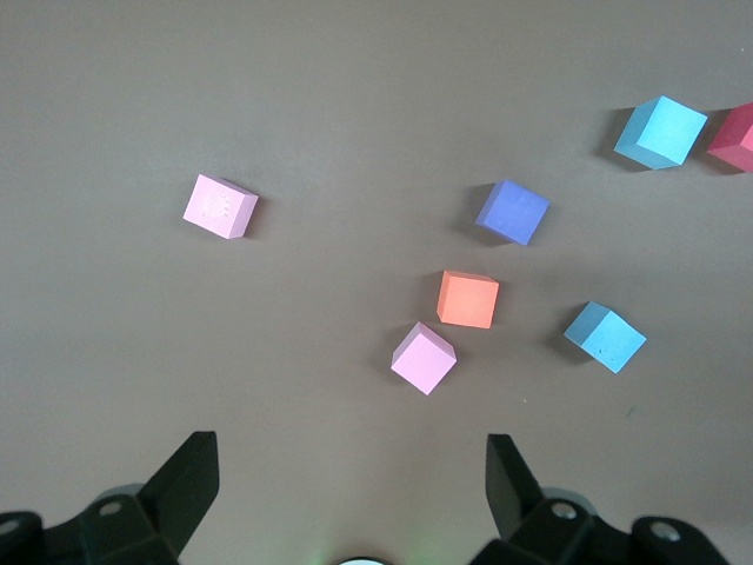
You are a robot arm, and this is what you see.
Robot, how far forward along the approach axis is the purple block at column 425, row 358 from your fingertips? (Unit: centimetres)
41.3 cm
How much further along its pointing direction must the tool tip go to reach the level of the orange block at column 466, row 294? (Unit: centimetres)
40.8 cm
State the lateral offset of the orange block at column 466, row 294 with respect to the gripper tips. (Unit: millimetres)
right 117 mm
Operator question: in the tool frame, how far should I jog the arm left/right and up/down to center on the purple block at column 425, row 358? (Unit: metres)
right 0.067 m, then down 0.064 m
